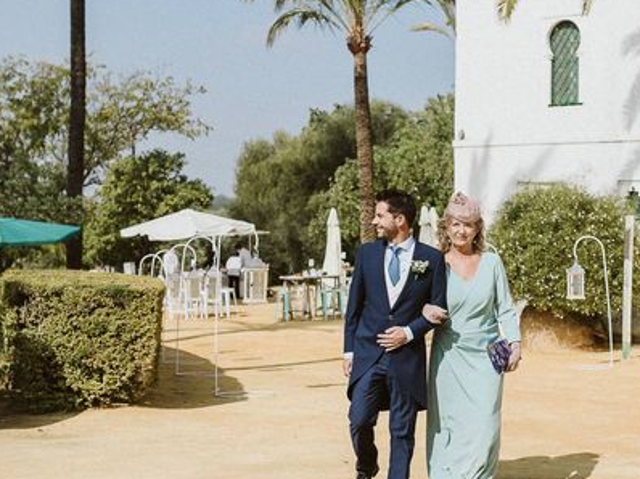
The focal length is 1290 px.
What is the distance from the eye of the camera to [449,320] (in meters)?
7.74

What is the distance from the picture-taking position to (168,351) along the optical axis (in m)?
18.6

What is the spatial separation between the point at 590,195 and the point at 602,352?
8.47ft

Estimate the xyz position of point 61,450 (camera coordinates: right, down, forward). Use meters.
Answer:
(-1.94, 1.59, 9.83)

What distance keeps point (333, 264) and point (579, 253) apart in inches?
410

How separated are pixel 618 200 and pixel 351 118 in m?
26.9

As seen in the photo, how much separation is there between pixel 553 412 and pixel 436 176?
2617 cm

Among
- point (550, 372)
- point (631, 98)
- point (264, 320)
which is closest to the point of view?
point (550, 372)

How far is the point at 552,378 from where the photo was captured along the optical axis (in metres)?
15.3

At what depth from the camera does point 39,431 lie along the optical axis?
35.4 feet

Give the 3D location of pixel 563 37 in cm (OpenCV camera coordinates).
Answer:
(411, -340, 2156)

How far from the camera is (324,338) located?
2104 cm

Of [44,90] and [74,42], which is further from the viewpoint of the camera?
[44,90]

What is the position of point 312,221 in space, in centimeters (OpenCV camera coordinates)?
(-23, -59, 4098)

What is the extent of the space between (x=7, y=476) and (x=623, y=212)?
42.8 ft

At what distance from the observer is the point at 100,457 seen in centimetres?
959

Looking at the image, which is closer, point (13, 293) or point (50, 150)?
point (13, 293)

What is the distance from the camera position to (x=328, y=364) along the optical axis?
55.2ft

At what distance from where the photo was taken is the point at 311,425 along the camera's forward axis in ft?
37.0

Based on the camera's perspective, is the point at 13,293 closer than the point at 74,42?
Yes

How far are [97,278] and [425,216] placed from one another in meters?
15.7

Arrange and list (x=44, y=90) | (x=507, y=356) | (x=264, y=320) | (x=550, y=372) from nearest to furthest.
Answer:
(x=507, y=356)
(x=550, y=372)
(x=264, y=320)
(x=44, y=90)

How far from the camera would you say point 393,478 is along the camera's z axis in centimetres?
738
